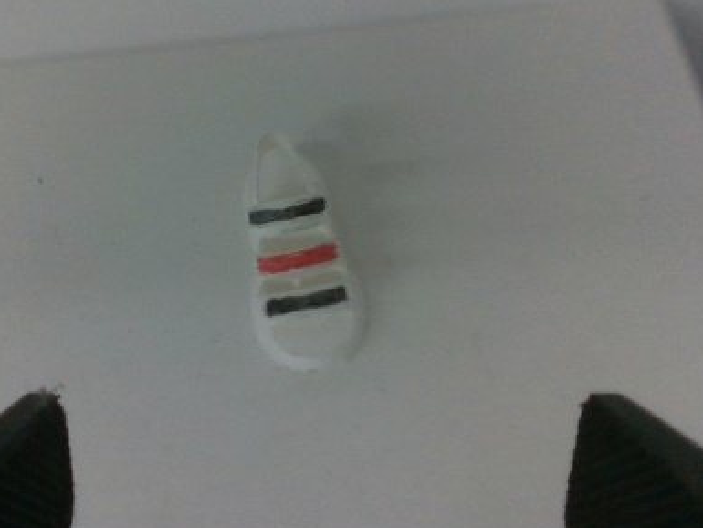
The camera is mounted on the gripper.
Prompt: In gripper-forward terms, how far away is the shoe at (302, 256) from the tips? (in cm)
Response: 30.2

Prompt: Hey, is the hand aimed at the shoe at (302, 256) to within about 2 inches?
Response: No.

